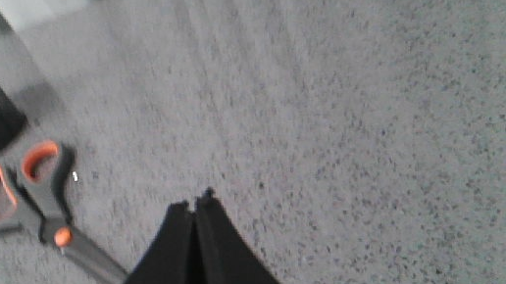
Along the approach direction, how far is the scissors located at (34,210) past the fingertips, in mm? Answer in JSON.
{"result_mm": 184}
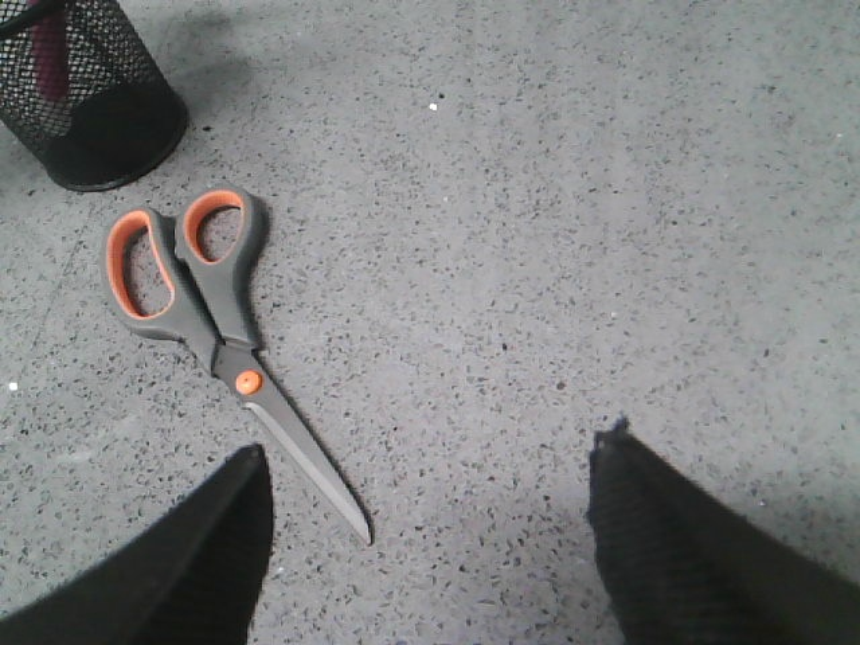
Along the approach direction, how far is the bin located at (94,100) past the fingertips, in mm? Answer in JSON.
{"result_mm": 248}
